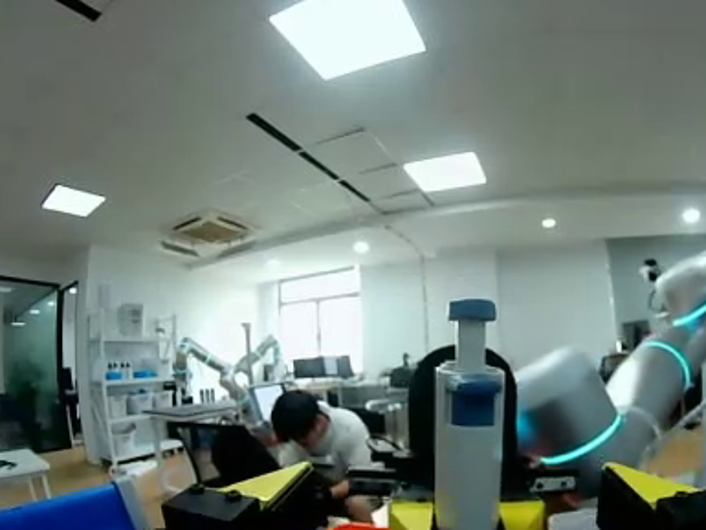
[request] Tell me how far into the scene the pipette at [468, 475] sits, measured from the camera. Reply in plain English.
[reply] The depth is 0.11 metres.
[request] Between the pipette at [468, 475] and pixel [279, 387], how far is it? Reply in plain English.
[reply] My estimate is 2.46 metres.
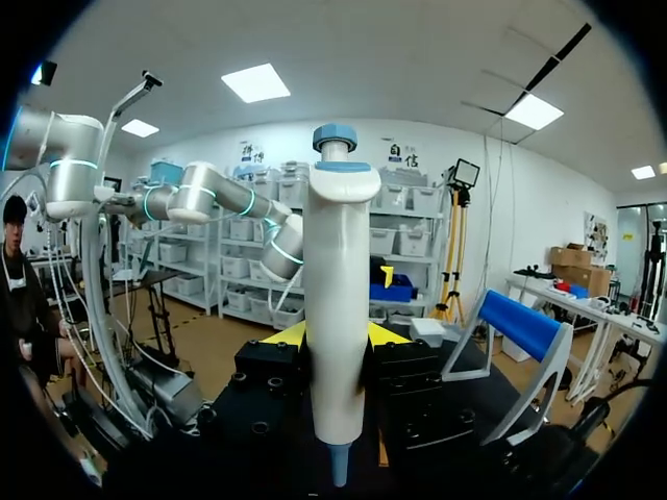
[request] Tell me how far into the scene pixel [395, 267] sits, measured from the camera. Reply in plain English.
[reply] The depth is 2.49 metres.
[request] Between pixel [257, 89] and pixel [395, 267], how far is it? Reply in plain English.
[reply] My estimate is 2.56 metres.
